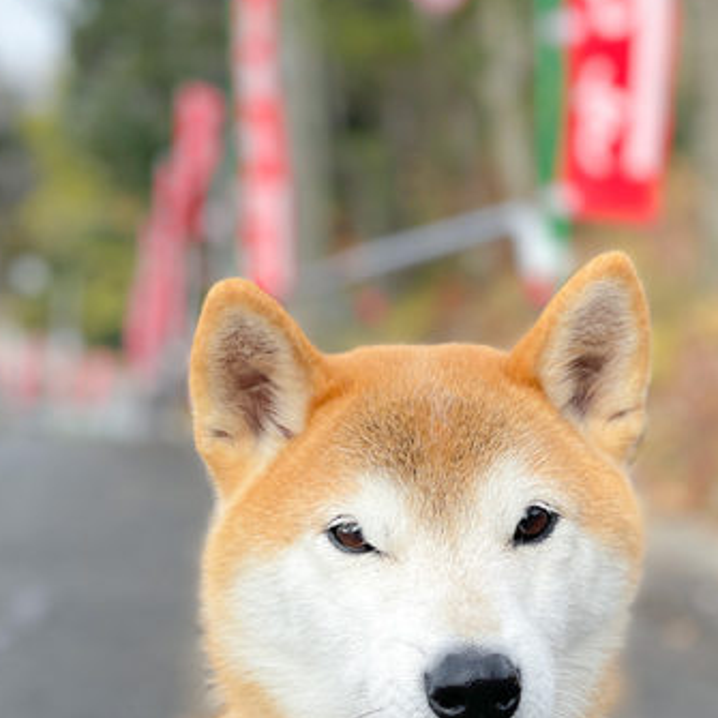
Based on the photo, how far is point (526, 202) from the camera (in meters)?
6.54

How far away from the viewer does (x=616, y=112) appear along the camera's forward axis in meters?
3.45

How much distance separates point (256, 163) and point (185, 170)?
0.38 meters

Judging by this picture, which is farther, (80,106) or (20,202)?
(80,106)

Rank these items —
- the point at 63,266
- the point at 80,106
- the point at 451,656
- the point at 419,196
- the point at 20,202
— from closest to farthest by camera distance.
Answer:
the point at 451,656 < the point at 20,202 < the point at 63,266 < the point at 80,106 < the point at 419,196

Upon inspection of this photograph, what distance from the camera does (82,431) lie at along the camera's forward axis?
3898mm

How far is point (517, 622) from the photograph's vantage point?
88cm

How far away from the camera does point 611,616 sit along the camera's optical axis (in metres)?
0.99

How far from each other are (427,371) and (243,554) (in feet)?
0.64

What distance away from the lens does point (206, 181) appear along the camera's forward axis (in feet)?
18.2

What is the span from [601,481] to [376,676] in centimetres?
24

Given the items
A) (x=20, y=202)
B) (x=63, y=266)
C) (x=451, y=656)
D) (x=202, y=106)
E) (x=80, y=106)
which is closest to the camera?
(x=451, y=656)

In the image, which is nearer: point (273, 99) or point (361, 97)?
point (273, 99)

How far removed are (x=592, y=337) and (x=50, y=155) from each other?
314cm

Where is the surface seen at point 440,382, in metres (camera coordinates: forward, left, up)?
(0.98, -0.06, -0.02)

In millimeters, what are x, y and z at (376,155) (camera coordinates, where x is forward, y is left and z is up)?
(9963, -134, 1591)

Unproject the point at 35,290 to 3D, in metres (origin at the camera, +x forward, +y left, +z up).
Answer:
(3.22, 0.81, 0.17)

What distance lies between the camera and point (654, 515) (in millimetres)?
4278

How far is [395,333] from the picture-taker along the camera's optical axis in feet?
23.4

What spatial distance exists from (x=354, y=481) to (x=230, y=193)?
4.66m

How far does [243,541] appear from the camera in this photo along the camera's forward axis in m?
0.98

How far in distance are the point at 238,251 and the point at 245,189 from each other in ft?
1.00

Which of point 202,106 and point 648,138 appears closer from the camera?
point 648,138
